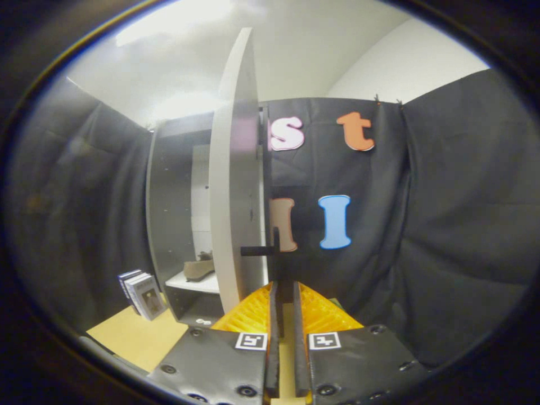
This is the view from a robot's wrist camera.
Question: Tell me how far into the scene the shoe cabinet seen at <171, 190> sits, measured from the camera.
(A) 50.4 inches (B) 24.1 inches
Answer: (B) 24.1 inches

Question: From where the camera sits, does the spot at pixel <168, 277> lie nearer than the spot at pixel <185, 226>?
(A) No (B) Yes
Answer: (B) Yes

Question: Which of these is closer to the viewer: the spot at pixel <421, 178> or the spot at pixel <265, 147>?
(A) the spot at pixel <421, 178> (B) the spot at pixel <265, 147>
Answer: (B) the spot at pixel <265, 147>

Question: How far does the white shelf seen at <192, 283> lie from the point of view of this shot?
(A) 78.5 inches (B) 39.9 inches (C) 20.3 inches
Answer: (C) 20.3 inches

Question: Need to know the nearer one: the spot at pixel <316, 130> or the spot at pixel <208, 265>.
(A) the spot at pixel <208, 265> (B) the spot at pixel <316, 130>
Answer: (A) the spot at pixel <208, 265>

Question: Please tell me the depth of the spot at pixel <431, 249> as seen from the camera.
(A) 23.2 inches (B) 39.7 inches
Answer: (A) 23.2 inches

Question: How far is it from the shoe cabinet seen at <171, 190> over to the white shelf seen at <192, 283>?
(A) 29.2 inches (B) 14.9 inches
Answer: (B) 14.9 inches

